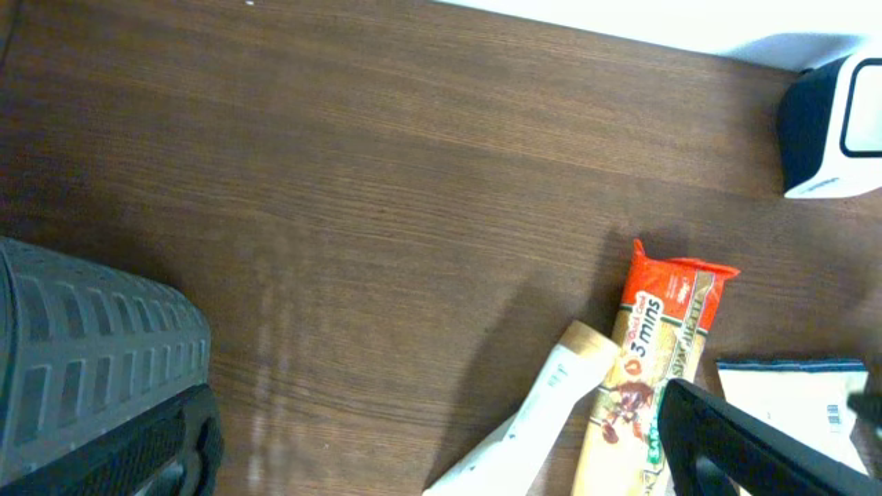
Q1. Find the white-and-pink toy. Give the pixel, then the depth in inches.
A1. White-and-pink toy not visible.

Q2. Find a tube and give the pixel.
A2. [553, 412]

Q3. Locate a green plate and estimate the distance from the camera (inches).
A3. Not found.

